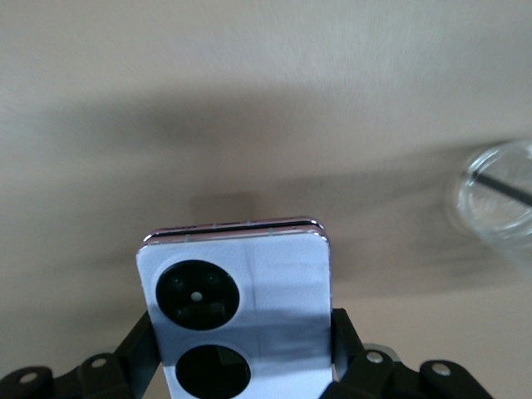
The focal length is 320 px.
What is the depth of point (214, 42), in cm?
17.2
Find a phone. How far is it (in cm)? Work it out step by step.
Pixel: (237, 293)
Opposite edges: (149, 312), (331, 307)
Apparent size = sqrt((331 - 149)**2 + (312 - 307)**2) = 182 px
True size ~ 7.6 cm
Distance = focal length * true size / apparent size = 320 * 7.6 / 182 = 13.4 cm
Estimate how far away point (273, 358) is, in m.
0.14
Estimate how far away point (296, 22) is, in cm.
16.9
